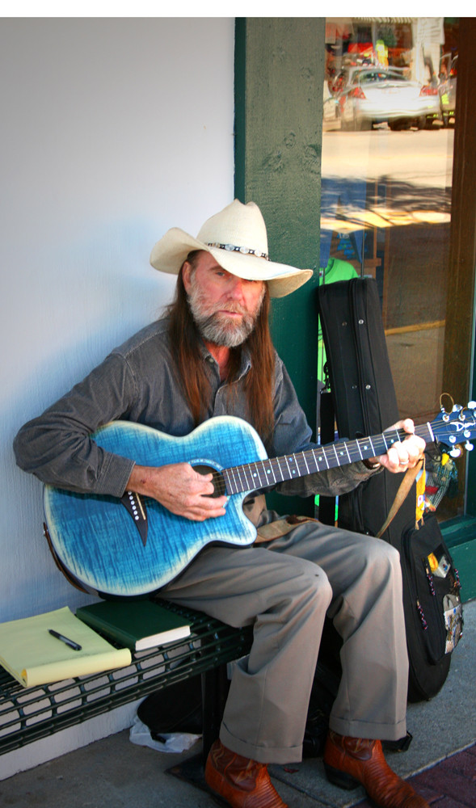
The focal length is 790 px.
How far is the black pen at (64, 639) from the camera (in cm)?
196.4
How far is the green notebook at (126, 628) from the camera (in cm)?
208.2
